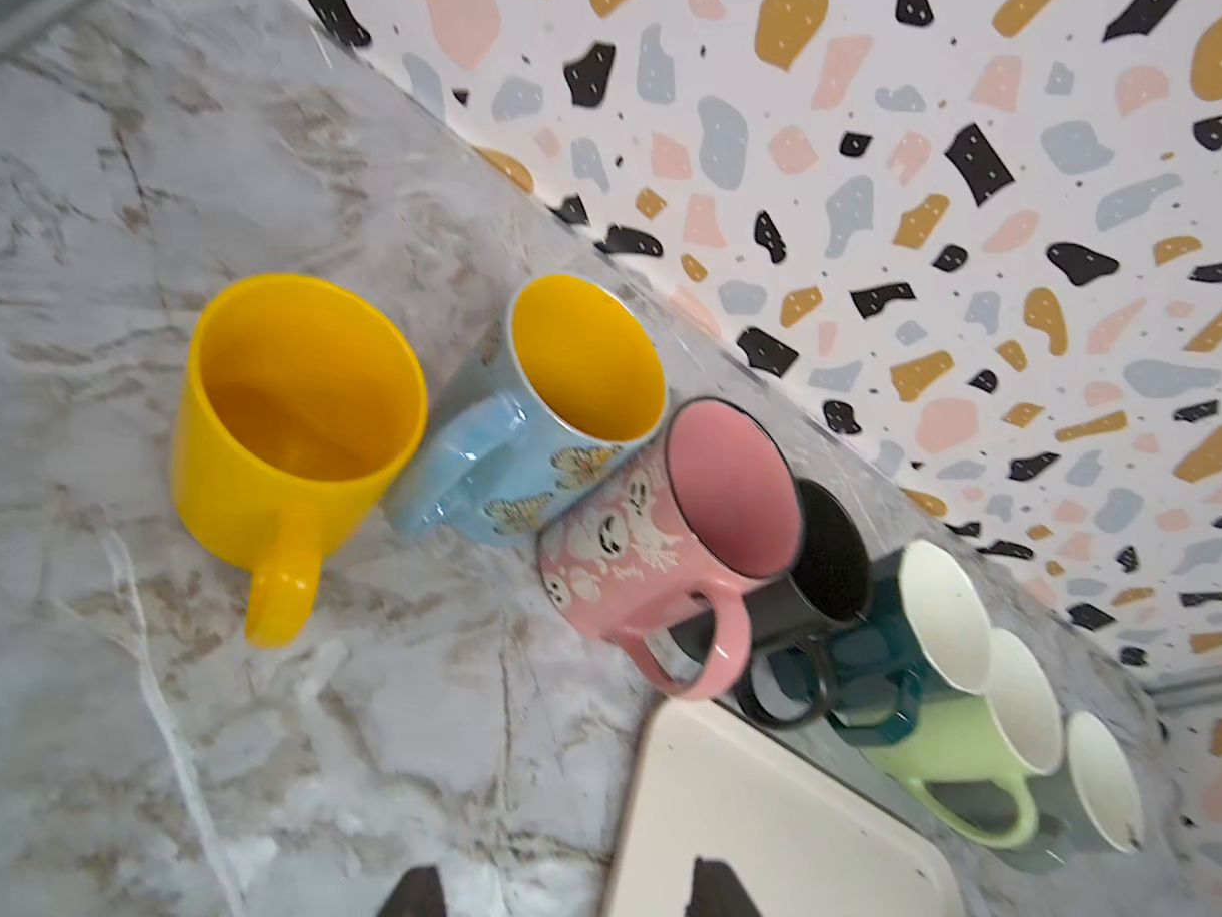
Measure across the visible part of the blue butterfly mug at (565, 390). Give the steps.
Physical span: about 13.1 cm
Edge pixels: (464, 531), (626, 307)
Span in the image = sqrt((626 - 464)^2 + (531 - 307)^2) = 276 px
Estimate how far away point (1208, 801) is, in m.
0.749
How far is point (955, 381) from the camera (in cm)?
57.4
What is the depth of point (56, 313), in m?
0.296
